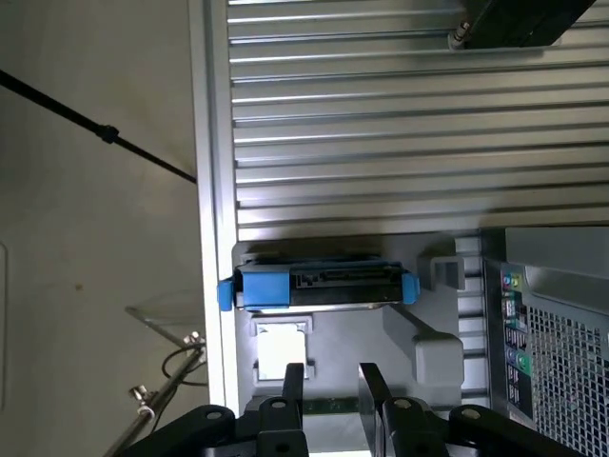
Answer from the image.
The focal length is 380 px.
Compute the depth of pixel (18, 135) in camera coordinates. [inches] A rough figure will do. 48 in
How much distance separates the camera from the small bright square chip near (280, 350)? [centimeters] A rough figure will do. 35 cm
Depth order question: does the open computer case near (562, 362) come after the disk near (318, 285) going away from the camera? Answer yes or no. Yes
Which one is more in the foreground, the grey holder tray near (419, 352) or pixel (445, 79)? The grey holder tray near (419, 352)
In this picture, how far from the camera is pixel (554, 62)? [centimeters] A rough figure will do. 37 cm
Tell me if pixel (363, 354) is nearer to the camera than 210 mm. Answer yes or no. No
